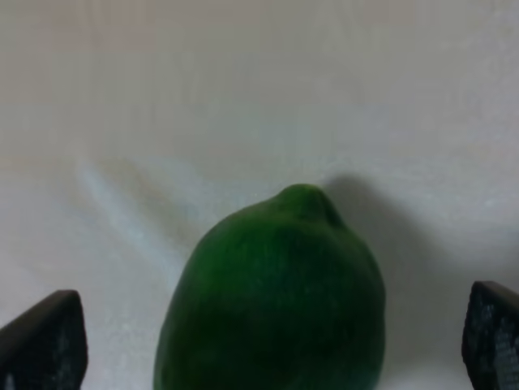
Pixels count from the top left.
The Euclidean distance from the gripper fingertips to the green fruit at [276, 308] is 0.7cm.
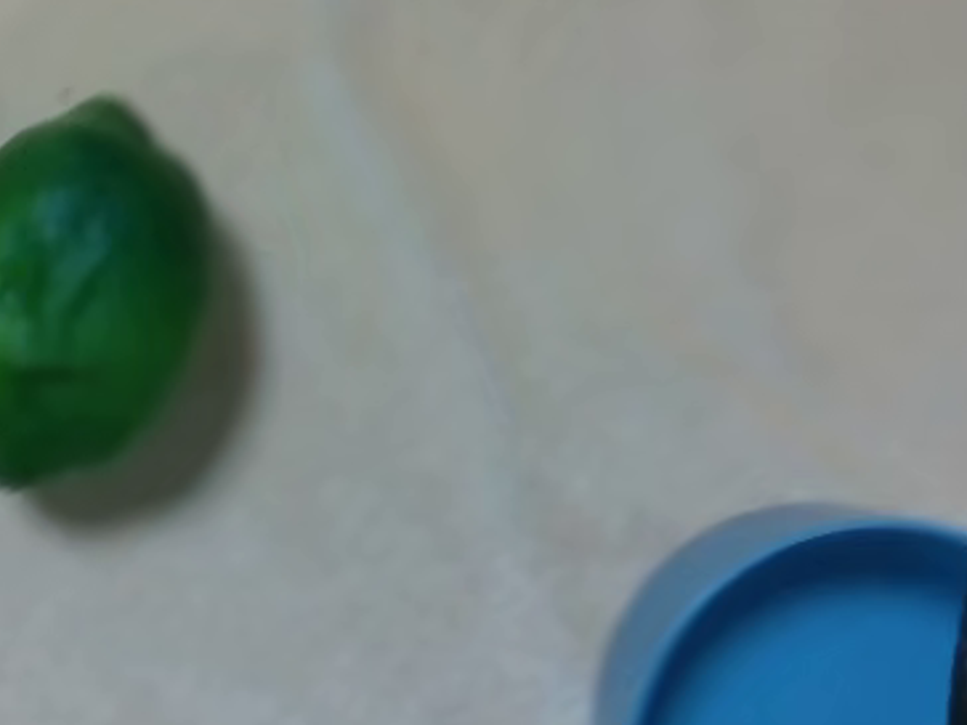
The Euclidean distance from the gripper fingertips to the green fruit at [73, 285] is 22.4cm.
